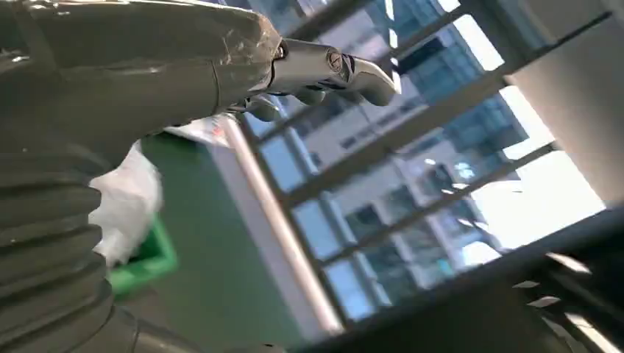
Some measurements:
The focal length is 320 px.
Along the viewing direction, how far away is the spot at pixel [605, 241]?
24.8 cm
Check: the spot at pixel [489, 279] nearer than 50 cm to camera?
yes
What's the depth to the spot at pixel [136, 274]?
33.2 cm
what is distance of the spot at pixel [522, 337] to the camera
26.2 cm
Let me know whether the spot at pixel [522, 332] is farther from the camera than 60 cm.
no
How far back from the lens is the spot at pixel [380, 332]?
30.1 cm
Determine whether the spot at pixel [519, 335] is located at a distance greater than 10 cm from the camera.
yes
